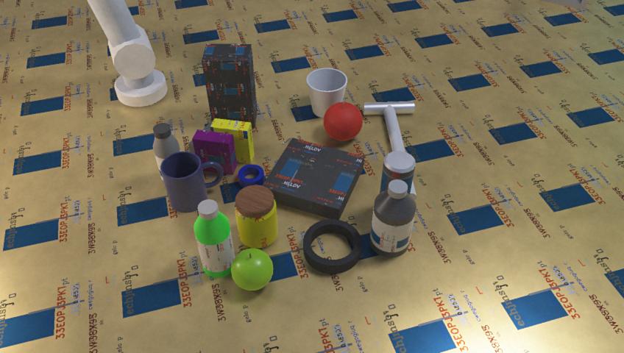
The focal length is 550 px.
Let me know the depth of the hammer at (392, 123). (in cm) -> around 115.1 cm
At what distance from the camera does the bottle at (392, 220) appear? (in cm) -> around 86.8 cm
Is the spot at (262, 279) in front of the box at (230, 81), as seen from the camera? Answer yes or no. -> yes
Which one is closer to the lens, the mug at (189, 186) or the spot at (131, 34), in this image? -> the mug at (189, 186)
